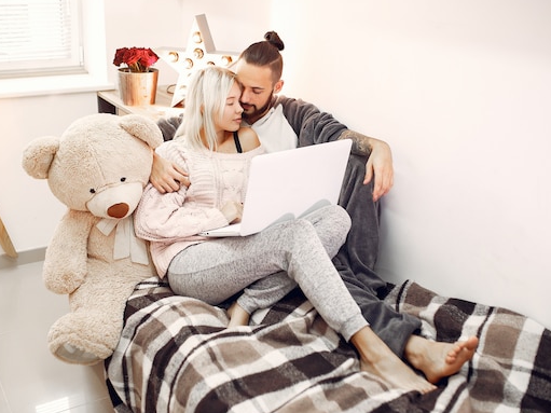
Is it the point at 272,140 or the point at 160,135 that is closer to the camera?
the point at 160,135

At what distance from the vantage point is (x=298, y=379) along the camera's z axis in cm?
135

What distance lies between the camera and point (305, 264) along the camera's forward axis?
4.98ft

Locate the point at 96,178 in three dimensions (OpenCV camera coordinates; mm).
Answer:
(-505, -79, 1602)

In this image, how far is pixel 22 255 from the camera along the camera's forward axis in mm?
2634

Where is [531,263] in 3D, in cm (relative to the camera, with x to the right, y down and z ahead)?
(67, 15, 154)

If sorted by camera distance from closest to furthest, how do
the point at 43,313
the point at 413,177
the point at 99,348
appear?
the point at 99,348
the point at 413,177
the point at 43,313

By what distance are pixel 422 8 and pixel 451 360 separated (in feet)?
3.34

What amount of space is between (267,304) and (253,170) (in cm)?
41

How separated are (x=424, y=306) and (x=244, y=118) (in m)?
0.91

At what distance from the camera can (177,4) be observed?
109 inches

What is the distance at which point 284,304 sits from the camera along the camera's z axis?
1.64 metres

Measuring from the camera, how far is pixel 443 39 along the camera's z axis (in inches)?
65.7

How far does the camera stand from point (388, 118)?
1893 millimetres

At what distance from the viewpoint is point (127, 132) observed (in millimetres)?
1694

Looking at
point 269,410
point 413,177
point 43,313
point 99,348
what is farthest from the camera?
point 43,313

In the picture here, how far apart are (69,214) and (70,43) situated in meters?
1.45

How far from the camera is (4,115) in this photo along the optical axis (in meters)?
2.46

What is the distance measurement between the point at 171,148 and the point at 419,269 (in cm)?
90

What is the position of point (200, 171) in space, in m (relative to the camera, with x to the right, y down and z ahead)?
(-0.24, -0.11, 1.81)

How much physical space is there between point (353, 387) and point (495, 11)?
1031 mm

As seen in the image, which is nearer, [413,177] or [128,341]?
[128,341]
